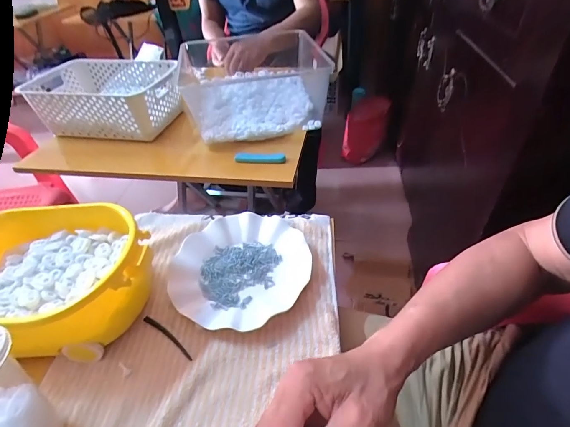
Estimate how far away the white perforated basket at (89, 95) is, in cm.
78.1
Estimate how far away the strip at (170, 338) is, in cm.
39.2
